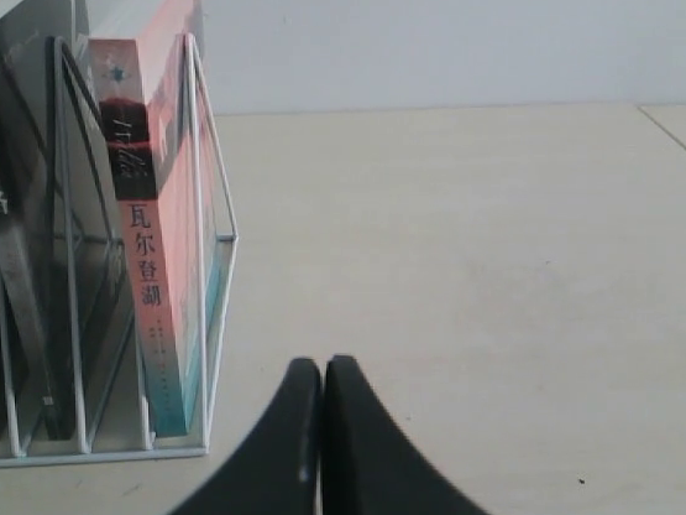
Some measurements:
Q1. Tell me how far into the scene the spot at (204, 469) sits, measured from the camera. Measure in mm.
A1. 317 mm

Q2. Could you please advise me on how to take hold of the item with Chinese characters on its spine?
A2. Please grip it gently by its spine and draw it straight out, taking care not to catch the wires beside it.

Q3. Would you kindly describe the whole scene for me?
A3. A light metal wire rack stands at the left, holding a pinkish-red and teal book with Chinese characters on its spine, along with something dark beside it. The rest of the pale tabletop is mostly empty, with a plain light wall behind it. Two dark gripper fingers reach in from the bottom edge.

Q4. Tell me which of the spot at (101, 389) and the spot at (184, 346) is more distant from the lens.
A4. the spot at (101, 389)

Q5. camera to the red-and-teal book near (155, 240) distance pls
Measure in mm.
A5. 250 mm

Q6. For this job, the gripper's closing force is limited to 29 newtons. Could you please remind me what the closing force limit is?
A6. The closing force limit is 29 newtons.

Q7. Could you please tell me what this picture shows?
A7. It shows books standing upright in a wire rack on a pale tabletop, with dark gripper fingers at the bottom of the view.

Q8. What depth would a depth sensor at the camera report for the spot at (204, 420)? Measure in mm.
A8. 328 mm

